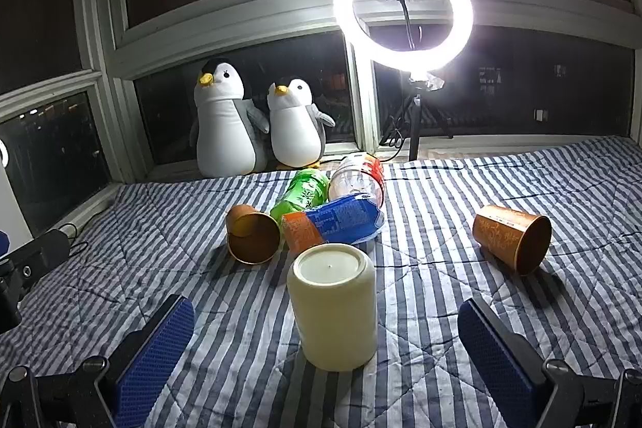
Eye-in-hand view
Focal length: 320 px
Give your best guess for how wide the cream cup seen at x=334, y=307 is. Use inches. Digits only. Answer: 2.7
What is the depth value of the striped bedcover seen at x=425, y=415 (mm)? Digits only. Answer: 202
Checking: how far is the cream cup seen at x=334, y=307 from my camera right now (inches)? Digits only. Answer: 9.0
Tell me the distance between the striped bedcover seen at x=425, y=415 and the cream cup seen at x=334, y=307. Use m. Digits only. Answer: 0.119
